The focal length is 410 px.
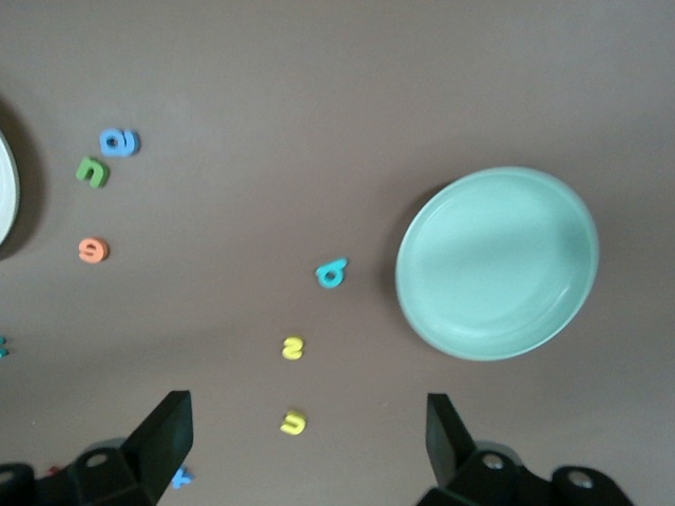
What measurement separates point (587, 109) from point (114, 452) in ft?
1.47

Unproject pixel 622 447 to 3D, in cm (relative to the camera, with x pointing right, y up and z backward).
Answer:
(34.2, -23.3, -48.9)

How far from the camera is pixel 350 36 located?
0.37 metres

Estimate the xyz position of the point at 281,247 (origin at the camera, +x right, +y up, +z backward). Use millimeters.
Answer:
(-61, 8, -422)

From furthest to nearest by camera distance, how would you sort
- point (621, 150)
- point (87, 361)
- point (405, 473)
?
point (405, 473)
point (87, 361)
point (621, 150)

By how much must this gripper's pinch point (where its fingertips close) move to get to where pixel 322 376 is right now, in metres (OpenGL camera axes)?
(-0.009, -0.079, -0.299)

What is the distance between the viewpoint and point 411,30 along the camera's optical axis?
0.37 meters

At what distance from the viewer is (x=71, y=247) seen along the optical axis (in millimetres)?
421

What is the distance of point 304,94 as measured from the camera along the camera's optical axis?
382 mm

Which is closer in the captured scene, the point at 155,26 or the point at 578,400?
the point at 155,26

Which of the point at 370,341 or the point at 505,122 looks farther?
the point at 370,341

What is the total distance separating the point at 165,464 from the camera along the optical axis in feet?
0.41

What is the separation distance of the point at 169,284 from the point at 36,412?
23.7 centimetres

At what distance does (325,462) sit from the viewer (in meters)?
0.49

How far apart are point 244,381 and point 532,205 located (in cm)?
36.3

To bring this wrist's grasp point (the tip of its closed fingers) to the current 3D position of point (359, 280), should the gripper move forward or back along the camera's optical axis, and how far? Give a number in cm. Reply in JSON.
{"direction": "forward", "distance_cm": 26.8}

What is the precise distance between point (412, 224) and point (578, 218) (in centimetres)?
16.2

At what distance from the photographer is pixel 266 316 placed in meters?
0.44

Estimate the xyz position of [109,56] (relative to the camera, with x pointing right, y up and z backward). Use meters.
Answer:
(-0.213, 0.183, -0.373)

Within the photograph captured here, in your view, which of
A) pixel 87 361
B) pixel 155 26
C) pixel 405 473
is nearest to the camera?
pixel 155 26

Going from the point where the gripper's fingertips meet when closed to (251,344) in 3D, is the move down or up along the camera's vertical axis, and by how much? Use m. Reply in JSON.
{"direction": "down", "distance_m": 0.039}

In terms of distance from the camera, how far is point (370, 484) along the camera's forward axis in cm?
50.4

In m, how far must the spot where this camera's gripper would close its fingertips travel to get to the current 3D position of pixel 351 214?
0.27

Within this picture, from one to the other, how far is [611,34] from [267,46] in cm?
31.4

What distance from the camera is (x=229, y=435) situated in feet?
1.59

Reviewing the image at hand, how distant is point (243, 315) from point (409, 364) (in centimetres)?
19.3

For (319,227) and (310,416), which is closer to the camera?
(319,227)
